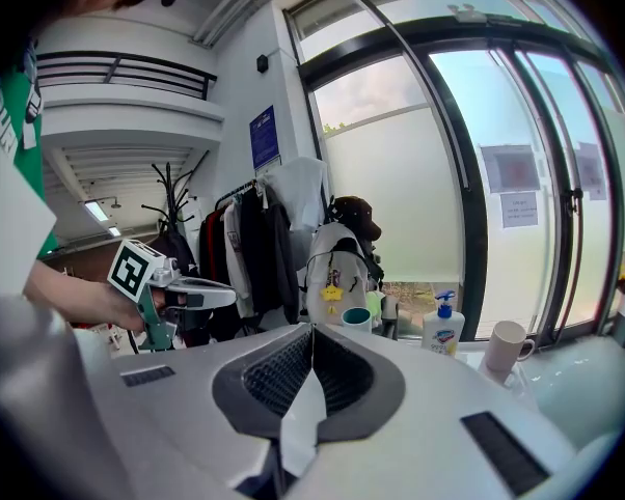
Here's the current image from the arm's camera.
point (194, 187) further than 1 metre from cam Yes.
